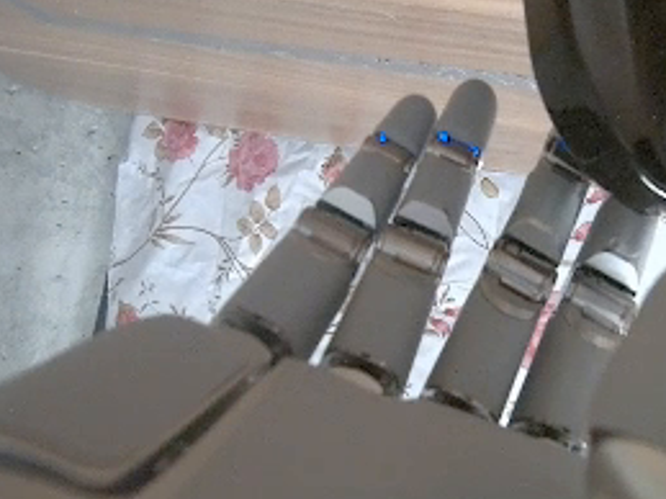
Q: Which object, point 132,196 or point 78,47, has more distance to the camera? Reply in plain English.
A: Of point 132,196 and point 78,47, the more distant from the viewpoint is point 132,196.
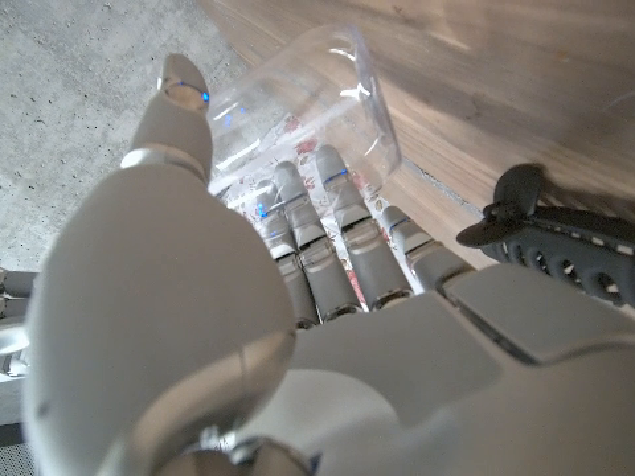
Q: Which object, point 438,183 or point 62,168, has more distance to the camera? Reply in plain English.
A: Of point 438,183 and point 62,168, the more distant from the viewpoint is point 62,168.
